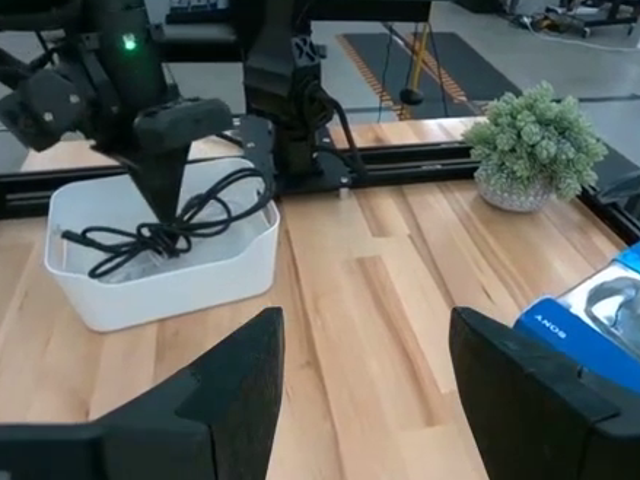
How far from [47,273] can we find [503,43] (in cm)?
423.6

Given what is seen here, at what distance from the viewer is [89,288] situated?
38.5 centimetres

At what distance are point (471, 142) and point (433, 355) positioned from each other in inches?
11.28

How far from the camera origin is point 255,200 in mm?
490

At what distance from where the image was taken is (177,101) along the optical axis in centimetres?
30.7

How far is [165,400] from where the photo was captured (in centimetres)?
6.4

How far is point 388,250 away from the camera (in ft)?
1.73

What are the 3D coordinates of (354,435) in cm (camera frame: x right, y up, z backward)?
(2.7, -15.0, -35.8)

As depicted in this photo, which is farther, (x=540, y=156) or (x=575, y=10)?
(x=575, y=10)

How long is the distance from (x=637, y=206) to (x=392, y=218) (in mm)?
326

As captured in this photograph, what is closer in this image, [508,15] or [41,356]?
[41,356]

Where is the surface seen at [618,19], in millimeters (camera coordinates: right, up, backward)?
(2680, 1973, -4124)

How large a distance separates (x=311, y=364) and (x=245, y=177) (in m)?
0.20

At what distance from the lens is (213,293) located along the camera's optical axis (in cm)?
43.4

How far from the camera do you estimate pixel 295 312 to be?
1.486ft

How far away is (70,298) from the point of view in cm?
39.5

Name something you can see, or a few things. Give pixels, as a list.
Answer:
- black loop cable (181, 218)

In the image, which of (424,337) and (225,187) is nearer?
(424,337)
